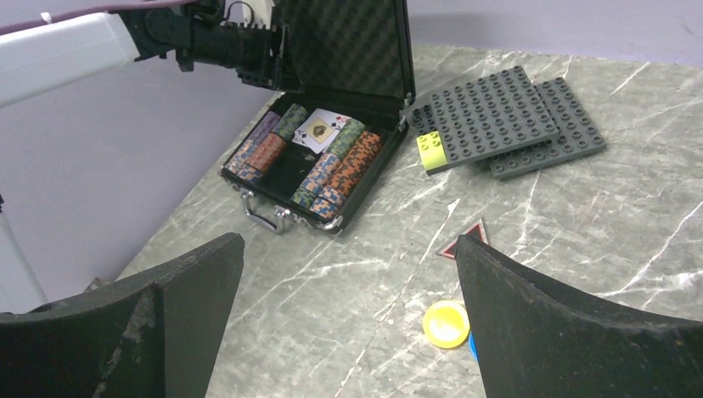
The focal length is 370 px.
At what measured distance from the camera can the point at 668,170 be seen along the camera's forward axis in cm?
37.8

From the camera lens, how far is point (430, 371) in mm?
378

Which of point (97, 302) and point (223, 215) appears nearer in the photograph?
point (97, 302)

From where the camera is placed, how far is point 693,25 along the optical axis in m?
0.40

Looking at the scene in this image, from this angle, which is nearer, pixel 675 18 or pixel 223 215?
pixel 675 18

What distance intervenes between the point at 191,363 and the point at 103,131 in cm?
68.0

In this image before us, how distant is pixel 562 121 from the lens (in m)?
0.45

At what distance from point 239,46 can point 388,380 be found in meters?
0.48

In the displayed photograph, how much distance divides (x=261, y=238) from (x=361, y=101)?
273 mm

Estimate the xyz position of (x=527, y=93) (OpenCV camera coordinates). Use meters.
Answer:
(0.220, -0.131, 0.450)

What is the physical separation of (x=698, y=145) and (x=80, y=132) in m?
0.86

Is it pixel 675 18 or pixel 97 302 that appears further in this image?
pixel 675 18

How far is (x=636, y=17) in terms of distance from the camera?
0.43 meters

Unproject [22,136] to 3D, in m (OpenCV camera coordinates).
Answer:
(-0.504, -0.097, 0.572)

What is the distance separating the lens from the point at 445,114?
1.600 feet

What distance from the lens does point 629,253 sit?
355 mm

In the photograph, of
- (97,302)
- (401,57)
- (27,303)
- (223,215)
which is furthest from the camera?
(223,215)

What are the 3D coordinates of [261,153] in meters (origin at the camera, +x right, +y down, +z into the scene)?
(-0.153, -0.079, 0.636)

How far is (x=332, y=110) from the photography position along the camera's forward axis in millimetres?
637

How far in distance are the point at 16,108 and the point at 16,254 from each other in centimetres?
30.7

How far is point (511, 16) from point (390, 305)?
453 millimetres

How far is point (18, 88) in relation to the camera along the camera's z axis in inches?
14.27

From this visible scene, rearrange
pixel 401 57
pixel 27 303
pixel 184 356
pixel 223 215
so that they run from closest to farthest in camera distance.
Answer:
pixel 184 356 → pixel 27 303 → pixel 401 57 → pixel 223 215
